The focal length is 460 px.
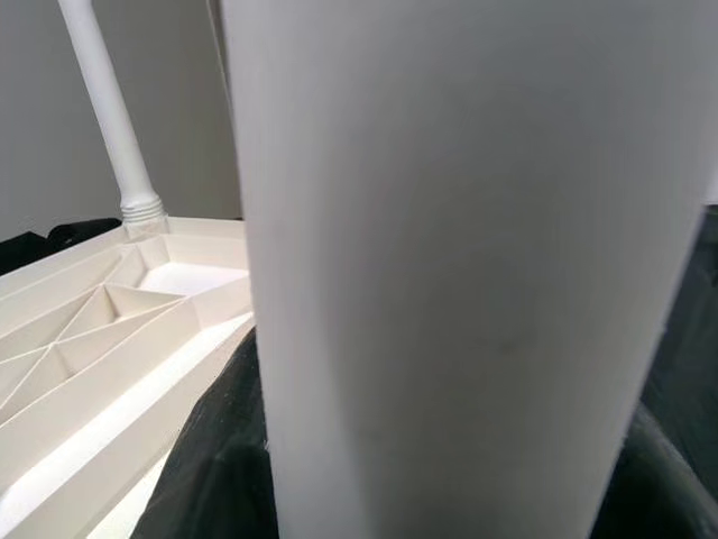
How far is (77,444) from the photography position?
0.803ft

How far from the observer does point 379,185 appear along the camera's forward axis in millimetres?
49

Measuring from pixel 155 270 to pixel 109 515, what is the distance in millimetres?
301

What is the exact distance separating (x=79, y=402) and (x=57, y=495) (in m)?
0.058

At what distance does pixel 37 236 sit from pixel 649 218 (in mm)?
676

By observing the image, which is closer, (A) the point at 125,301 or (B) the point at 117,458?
(B) the point at 117,458

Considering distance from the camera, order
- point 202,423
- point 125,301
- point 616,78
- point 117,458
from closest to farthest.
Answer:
point 616,78 < point 202,423 < point 117,458 < point 125,301

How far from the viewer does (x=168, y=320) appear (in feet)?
1.065

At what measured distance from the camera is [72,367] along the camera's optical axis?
0.292m

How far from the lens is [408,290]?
5.2 cm

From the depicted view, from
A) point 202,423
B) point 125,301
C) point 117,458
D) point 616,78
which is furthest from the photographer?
point 125,301

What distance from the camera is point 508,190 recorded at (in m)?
0.047

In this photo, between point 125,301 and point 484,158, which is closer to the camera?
point 484,158

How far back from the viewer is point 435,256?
5.0cm

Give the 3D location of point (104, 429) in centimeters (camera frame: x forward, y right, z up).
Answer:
(25.1, -14.2, -9.2)

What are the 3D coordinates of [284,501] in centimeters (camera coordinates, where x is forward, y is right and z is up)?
(6.3, -1.1, -3.3)

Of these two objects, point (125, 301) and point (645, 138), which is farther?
point (125, 301)

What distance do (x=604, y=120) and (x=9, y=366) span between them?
0.354 metres

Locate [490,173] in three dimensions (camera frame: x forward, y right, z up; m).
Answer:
(0.046, 0.013, 0.009)

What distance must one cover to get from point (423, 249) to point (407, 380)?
0.017m

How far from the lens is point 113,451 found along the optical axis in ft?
0.740

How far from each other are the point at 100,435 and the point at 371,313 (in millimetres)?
258

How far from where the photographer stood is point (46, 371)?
28.4cm
